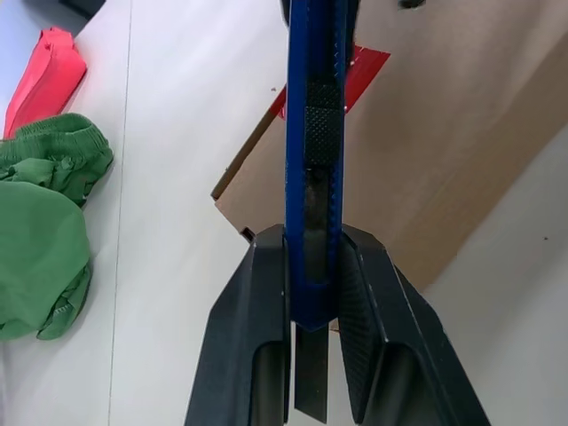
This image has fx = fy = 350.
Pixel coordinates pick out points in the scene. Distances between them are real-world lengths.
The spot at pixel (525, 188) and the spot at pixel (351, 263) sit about 11 centimeters from each other.
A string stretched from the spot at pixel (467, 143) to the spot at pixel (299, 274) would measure 7 centimeters.
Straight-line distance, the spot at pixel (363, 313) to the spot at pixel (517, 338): 10 centimeters.
